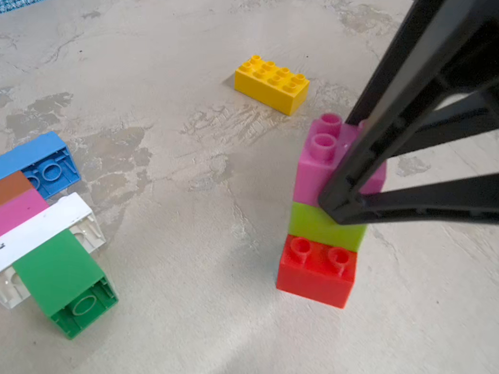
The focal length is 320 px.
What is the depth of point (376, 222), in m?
0.124
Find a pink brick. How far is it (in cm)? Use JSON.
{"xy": [26, 205], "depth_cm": 18.3}
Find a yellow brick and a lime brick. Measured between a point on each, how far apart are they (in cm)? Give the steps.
Yellow brick: pixel (267, 83), depth ≈ 29.4 cm
Lime brick: pixel (312, 225), depth ≈ 14.7 cm
Gap in the image plane ≈ 12.1 cm
Depth gap = 29.4 - 14.7 = 14.7 cm
Straight-line distance = sqrt(gap in the image plane^2 + depth gap^2) = sqrt(12.1^2 + 14.7^2) = 19.0 cm
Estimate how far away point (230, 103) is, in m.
0.300
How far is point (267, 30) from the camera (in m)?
0.386
